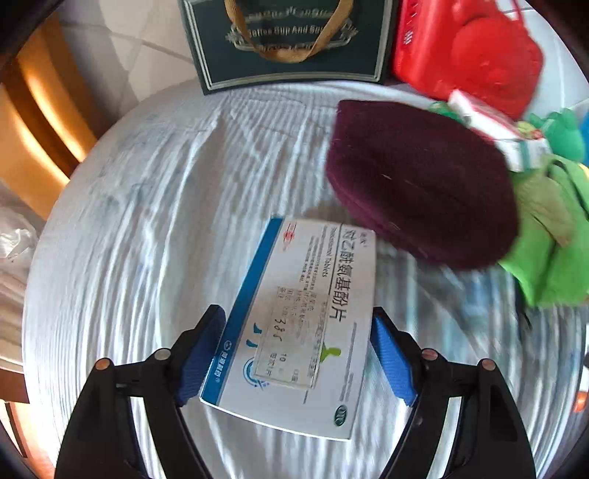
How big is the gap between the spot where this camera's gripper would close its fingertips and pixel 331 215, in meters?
0.071

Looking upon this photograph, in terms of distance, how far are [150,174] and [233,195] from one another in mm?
116

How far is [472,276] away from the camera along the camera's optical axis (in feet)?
0.420

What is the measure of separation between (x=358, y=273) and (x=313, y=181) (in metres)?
0.094

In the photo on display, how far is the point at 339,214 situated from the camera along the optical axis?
160 millimetres

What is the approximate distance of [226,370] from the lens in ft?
0.281

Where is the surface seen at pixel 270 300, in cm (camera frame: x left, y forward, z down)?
(1.1, 10.5, 2.5)

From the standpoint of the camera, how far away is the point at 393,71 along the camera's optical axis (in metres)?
0.256

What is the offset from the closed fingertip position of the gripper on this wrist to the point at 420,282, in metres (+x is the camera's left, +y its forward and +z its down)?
(-0.084, 0.001, -0.012)

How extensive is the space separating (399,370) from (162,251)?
6.73 inches

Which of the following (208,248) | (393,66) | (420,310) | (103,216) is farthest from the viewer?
(393,66)

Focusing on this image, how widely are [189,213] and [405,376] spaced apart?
0.591 feet

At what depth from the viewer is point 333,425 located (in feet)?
0.224

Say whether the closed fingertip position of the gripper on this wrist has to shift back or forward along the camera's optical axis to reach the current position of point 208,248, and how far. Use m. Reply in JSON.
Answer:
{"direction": "forward", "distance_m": 0.024}

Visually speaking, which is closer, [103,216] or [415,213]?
[415,213]

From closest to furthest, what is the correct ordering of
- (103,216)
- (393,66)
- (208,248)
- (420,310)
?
(420,310) → (208,248) → (103,216) → (393,66)

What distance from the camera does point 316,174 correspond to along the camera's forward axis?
179mm

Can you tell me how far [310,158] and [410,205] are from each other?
9.8 cm

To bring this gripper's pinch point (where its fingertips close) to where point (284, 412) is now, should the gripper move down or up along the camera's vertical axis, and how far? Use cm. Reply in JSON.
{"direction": "down", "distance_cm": 3.1}

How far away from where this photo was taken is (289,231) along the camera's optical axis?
130mm

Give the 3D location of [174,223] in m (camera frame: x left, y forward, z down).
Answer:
(0.097, 0.166, -0.020)

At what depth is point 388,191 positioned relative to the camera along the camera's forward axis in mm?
136

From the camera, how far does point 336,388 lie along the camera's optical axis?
78mm

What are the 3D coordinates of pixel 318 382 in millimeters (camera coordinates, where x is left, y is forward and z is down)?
(-10, 81, 54)

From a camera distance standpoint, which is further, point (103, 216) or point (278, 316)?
point (103, 216)

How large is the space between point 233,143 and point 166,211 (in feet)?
0.312

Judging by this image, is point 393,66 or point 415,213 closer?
point 415,213
